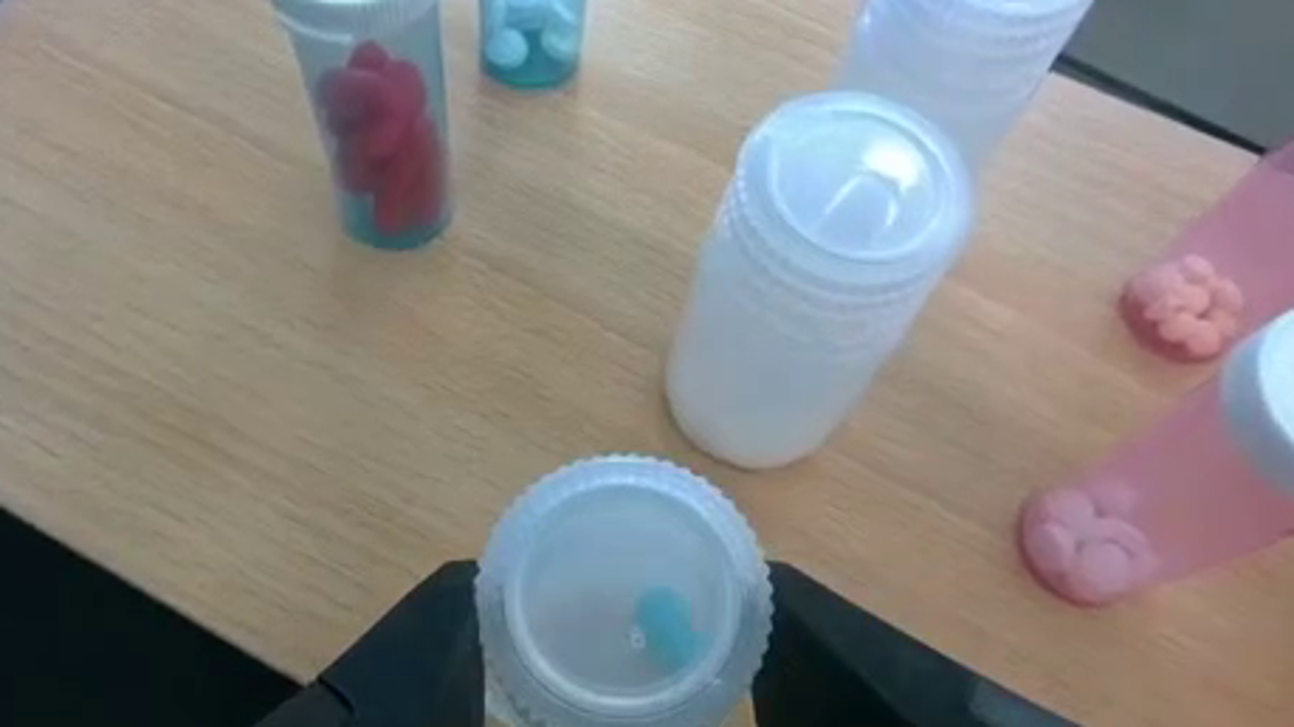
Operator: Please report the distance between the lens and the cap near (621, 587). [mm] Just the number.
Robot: 109
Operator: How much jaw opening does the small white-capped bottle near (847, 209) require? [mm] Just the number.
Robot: 32
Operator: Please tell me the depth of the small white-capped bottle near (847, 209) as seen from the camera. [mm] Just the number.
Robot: 118
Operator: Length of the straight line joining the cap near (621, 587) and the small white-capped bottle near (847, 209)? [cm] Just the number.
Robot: 6
